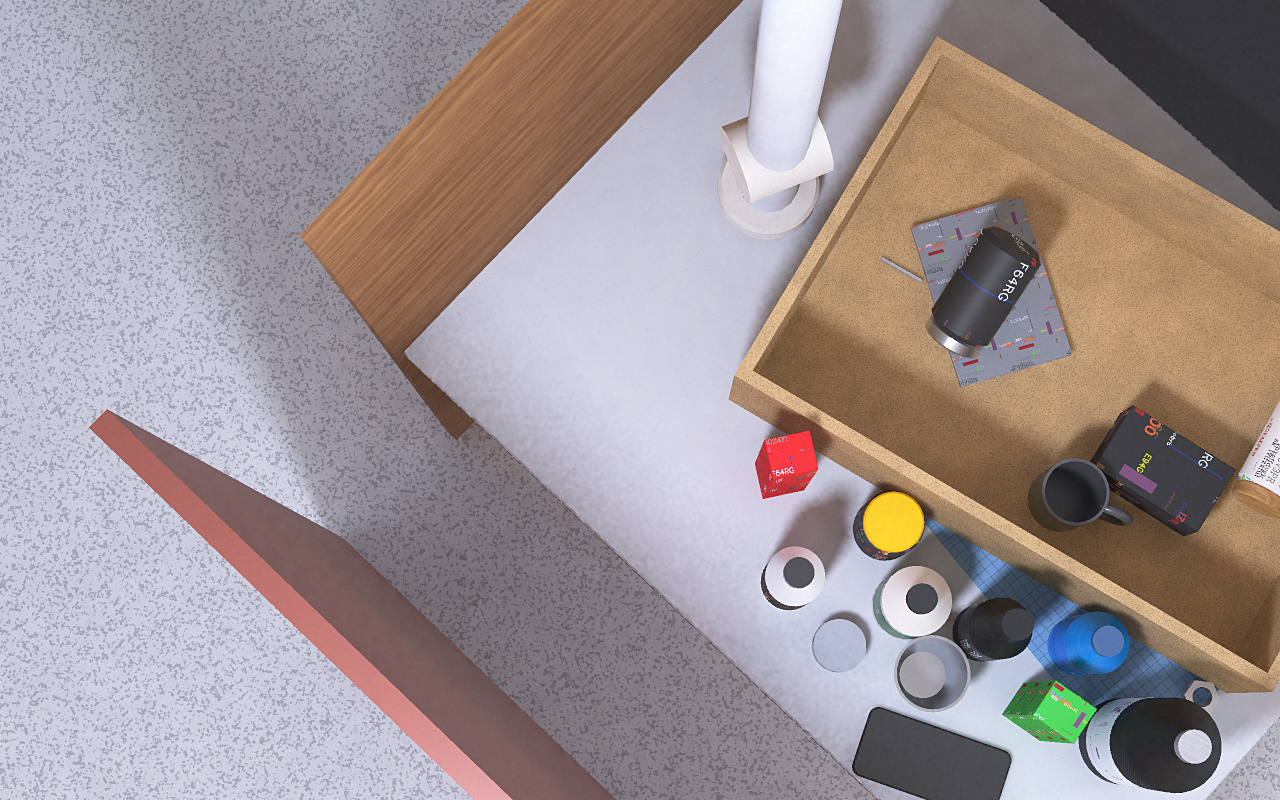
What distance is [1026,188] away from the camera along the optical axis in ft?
7.645

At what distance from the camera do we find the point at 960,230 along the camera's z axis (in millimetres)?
2314

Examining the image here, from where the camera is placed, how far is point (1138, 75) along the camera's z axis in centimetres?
247.4

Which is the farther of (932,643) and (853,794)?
(853,794)

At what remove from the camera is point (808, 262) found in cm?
215.0

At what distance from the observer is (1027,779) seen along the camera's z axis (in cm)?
224.6

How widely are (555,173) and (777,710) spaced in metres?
0.998

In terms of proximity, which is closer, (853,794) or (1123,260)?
(1123,260)

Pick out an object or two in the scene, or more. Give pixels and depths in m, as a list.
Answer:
- mug (1073, 497): 2.279 m
- bottle (993, 630): 2.087 m

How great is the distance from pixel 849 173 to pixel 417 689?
0.819m

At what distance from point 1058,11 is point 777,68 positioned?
2.606 ft

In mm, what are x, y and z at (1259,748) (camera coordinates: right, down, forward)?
(838, 471, 2946)

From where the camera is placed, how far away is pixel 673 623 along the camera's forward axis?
297.5cm

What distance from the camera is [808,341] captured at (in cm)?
230.9

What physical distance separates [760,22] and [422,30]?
1.390 metres

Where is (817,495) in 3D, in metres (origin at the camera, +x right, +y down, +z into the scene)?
(0.187, 0.100, 2.289)

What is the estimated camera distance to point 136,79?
3.087 m

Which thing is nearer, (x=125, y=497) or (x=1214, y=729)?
(x=1214, y=729)
